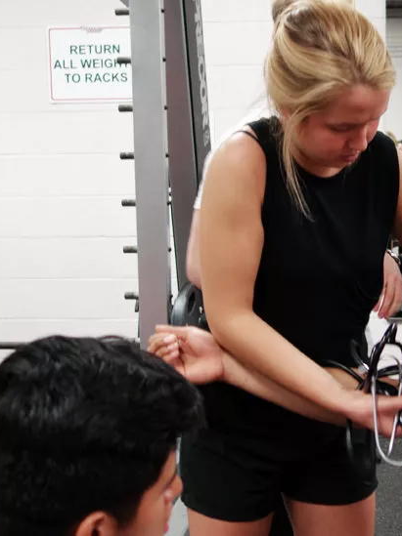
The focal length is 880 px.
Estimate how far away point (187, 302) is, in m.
2.113
